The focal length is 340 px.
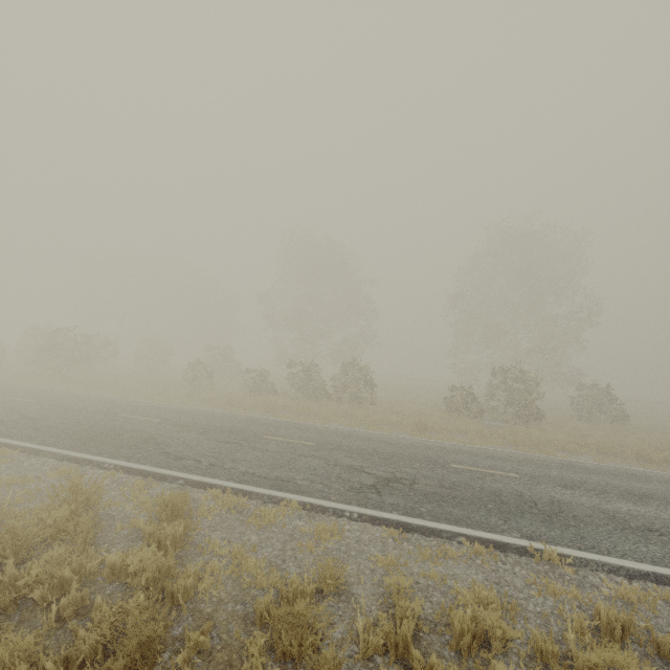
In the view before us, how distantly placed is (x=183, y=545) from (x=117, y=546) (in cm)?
94

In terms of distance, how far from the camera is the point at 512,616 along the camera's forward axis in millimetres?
4297

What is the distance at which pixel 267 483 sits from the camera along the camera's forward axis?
7.46m

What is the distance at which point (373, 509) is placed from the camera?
664cm

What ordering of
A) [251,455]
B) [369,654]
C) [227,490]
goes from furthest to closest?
1. [251,455]
2. [227,490]
3. [369,654]

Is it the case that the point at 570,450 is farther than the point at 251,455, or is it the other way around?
the point at 570,450

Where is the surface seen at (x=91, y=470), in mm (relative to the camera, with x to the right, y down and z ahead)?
(-5580, 3108, 7680)

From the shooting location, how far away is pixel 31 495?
246 inches

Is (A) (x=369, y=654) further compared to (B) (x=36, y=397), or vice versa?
(B) (x=36, y=397)

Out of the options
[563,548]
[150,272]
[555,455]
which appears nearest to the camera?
[563,548]

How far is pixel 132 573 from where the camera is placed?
4234mm

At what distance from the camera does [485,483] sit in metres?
8.38

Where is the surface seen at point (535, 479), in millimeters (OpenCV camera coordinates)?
(5339, 3861, 8922)

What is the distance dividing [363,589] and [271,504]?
277 cm

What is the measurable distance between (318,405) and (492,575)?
558 inches

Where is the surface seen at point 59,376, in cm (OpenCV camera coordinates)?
(-1733, 260, 2105)

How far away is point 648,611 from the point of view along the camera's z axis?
459cm

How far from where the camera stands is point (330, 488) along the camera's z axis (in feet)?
24.3

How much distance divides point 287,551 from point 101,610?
247 cm

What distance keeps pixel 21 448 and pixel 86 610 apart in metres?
6.95

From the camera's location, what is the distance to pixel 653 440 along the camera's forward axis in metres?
17.2

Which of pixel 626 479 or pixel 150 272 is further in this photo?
pixel 150 272

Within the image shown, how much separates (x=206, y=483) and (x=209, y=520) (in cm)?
141
